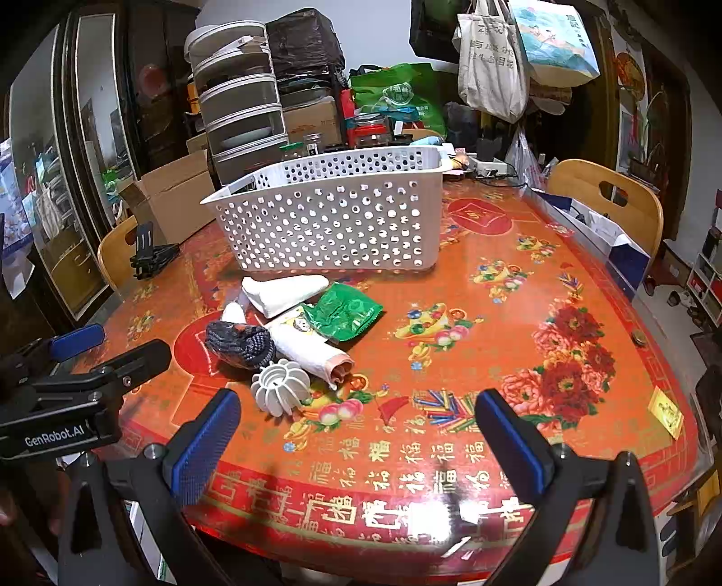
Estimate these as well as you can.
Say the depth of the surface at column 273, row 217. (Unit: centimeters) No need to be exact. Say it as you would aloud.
twenty-nine centimetres
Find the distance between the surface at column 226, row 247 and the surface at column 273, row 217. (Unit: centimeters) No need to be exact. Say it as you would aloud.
twenty-five centimetres
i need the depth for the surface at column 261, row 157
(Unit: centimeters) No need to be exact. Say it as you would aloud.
sixty-six centimetres
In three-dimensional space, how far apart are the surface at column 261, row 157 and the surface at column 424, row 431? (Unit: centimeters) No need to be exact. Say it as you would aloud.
seventy-seven centimetres
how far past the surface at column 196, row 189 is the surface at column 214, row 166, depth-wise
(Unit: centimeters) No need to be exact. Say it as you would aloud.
eleven centimetres
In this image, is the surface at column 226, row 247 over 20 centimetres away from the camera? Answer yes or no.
yes
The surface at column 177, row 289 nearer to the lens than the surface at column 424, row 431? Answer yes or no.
no
